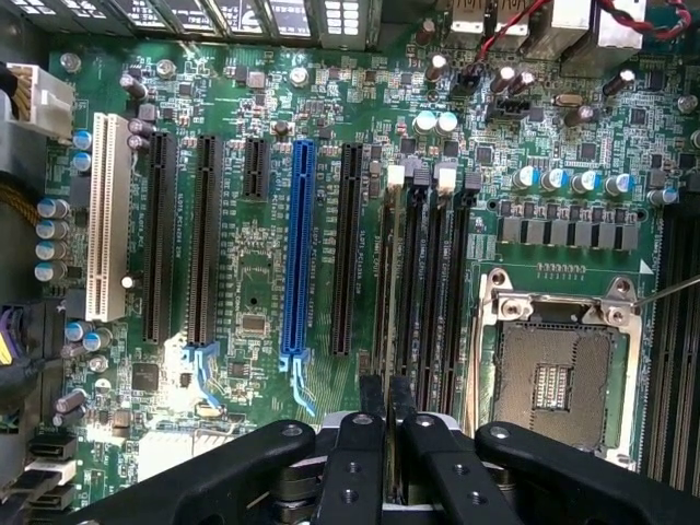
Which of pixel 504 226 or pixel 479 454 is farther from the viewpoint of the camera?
pixel 504 226

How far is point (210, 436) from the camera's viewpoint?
18.9 cm

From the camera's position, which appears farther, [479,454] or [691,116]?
[691,116]

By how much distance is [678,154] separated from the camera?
188 mm

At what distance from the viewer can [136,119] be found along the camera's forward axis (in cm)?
17.7

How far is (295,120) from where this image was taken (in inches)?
7.40

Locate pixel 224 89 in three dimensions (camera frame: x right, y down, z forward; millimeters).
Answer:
(-54, -78, 187)

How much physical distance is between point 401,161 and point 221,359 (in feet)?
0.387

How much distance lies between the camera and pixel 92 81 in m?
0.186

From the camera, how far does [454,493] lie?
7.7 cm

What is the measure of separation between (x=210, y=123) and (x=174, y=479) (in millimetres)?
151

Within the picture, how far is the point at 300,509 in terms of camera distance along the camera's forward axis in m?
0.098

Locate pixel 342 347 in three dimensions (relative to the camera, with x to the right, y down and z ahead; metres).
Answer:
(-0.003, 0.034, 0.185)

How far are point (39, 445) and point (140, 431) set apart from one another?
0.042 m

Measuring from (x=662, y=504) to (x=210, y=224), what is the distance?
0.551ft

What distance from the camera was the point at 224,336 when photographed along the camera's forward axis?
0.192 metres

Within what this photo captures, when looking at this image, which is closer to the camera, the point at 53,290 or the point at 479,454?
the point at 479,454

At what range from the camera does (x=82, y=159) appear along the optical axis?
180mm

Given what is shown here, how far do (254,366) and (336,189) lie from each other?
0.087 m

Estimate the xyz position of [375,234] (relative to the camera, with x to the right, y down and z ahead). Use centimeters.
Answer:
(1.2, -1.5, 18.9)

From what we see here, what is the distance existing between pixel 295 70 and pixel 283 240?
73 mm
